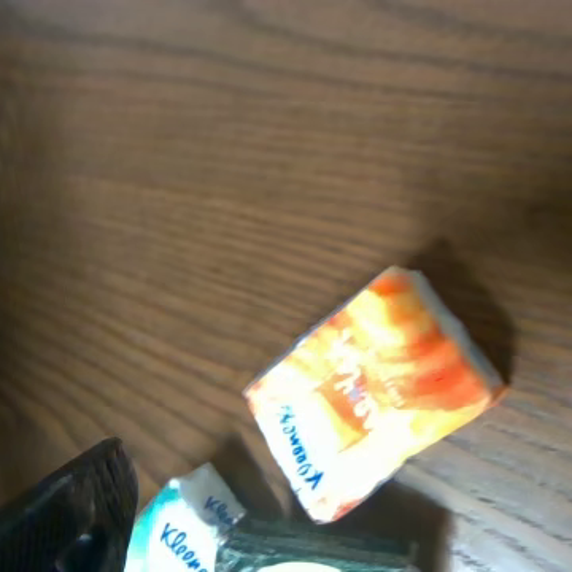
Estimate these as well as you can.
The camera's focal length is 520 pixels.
How much left-right adjustment before the fingers are lined up with the orange packet @ <385, 380>? I need it in millimetres.
6 millimetres right
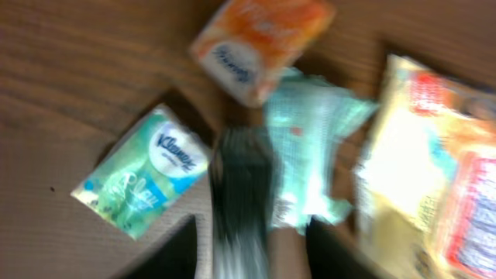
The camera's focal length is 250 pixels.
How much left-right adjustment before the fingers are lined up with the teal packet @ <153, 165>? I need it in millimetres.
56 millimetres left
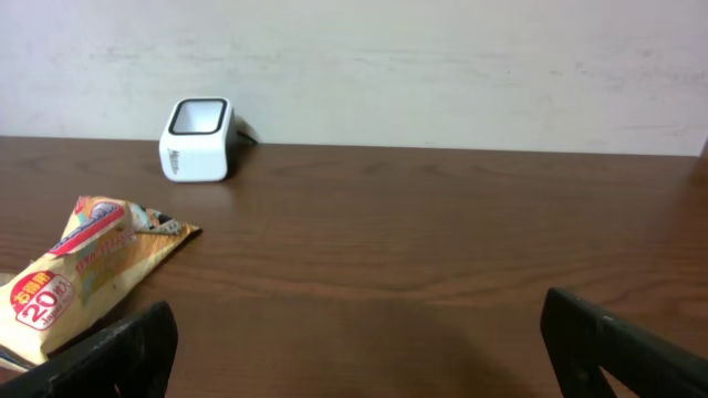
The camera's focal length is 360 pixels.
How much left-right adjustment before the fingers are lined up with the snack bag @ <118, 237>? I need it in millimetres.
200 millimetres left
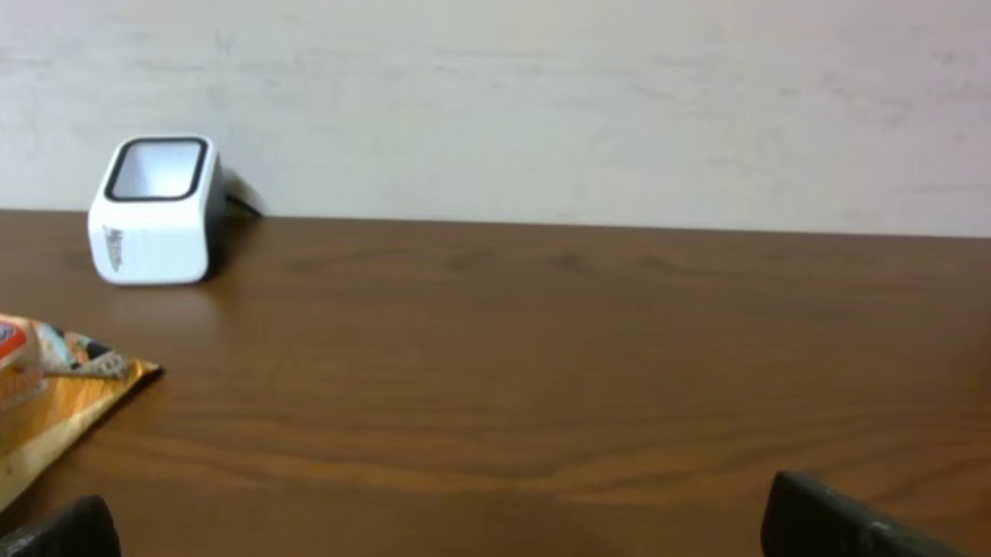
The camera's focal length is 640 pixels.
How much left-right adjustment before the fingers are lined up with the snack bag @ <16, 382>? I need it in millimetres.
201 millimetres left
